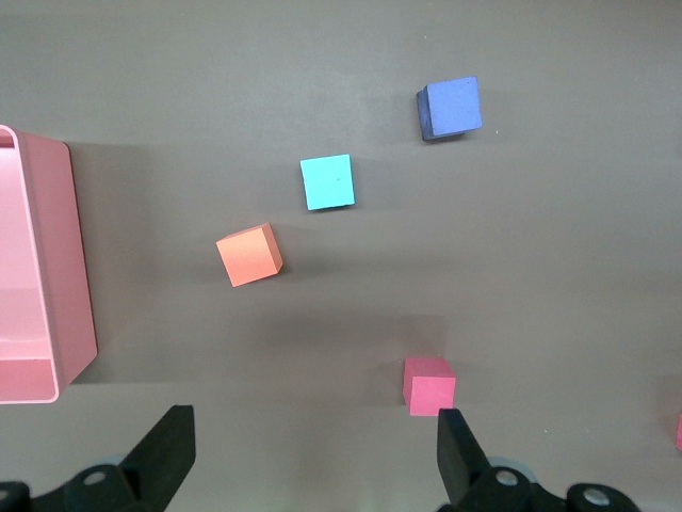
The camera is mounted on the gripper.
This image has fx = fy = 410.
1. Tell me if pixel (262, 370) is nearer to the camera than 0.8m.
Yes.
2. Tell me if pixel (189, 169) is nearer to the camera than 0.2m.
No.
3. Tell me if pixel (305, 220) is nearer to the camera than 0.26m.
No.
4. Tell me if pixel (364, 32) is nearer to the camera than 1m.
Yes.
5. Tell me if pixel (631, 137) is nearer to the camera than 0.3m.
No.
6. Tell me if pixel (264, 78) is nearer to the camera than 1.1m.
Yes.
